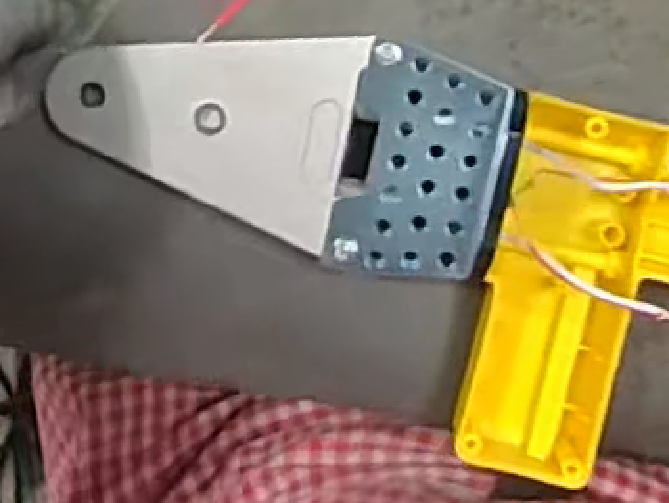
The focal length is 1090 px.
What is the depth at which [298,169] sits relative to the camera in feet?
1.078

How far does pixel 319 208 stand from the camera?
0.330 metres

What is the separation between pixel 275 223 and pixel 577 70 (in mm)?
113

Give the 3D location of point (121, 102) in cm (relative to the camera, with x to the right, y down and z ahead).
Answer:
(-6.4, -4.6, 32.9)

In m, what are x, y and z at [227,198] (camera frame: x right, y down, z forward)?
(-0.032, -0.017, 0.332)

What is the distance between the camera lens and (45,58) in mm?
339

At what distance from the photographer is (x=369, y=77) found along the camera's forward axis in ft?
1.055

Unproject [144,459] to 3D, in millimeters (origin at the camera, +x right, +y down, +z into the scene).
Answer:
(-79, 87, 480)

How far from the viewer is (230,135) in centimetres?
32.9

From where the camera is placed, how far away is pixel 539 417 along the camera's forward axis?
14.21 inches

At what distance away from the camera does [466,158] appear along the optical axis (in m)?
0.324

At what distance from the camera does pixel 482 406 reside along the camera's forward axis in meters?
0.371

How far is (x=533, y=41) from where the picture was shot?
348 millimetres
